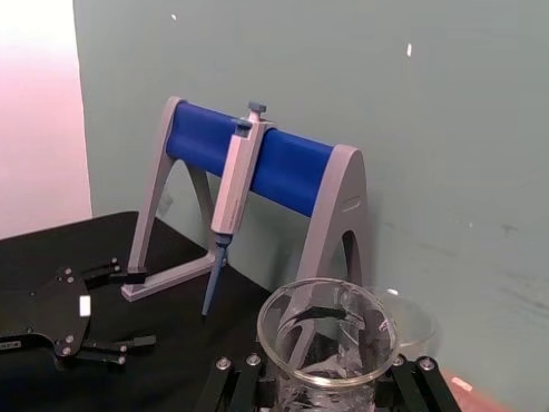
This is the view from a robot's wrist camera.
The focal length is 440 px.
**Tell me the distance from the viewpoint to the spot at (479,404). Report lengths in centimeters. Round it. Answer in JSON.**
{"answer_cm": 41}

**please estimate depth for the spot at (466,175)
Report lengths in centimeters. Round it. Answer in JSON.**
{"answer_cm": 40}

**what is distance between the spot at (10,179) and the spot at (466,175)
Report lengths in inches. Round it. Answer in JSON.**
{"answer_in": 38}

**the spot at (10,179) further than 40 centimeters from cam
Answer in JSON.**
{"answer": true}

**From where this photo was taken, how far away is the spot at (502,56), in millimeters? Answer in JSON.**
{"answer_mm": 350}

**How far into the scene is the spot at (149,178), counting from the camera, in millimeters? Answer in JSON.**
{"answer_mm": 585}

